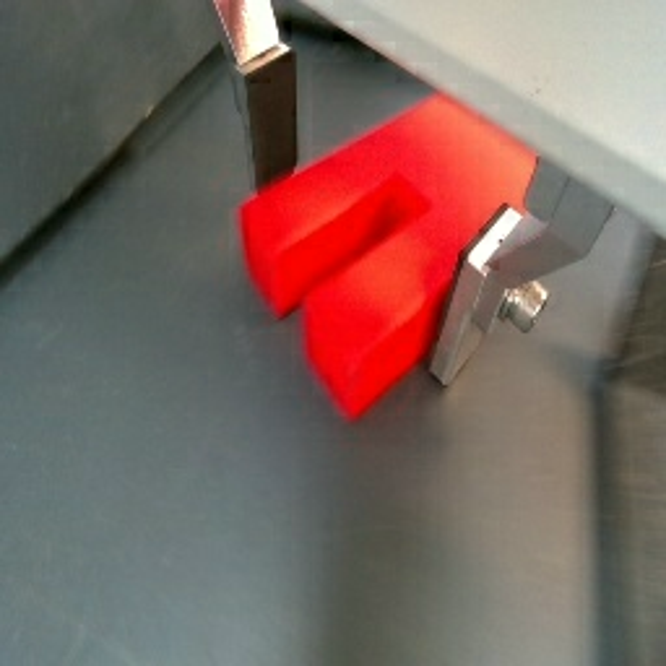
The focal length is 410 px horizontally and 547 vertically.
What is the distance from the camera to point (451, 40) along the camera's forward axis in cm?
6.7

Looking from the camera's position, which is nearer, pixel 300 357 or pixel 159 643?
pixel 159 643

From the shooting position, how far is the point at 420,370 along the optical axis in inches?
5.28

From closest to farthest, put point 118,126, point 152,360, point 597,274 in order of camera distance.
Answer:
point 152,360 → point 597,274 → point 118,126

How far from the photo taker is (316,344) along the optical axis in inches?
4.74

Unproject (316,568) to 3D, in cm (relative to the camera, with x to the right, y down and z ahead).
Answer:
(-0.2, 4.5, 10.4)

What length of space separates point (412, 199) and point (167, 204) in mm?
104

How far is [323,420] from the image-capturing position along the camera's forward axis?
0.12 meters

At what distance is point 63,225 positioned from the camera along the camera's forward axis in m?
0.17

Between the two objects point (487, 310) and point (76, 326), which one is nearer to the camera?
point (487, 310)

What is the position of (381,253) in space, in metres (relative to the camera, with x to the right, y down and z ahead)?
(0.017, -0.019, 0.124)

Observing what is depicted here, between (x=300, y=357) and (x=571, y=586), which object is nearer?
(x=571, y=586)

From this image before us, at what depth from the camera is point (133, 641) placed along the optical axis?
96 millimetres

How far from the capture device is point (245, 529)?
10.9cm

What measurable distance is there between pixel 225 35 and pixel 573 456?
15.3cm

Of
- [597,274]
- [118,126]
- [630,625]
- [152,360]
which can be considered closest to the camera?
[630,625]

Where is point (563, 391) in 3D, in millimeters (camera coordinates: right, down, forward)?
(77, 14, 131)

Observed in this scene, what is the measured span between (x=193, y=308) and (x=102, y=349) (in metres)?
0.03

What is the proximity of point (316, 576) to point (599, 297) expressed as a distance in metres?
0.13

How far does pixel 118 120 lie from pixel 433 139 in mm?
139

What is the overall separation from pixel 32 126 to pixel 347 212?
12.8cm

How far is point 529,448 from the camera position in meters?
0.12

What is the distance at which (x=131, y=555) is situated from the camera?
4.15 inches
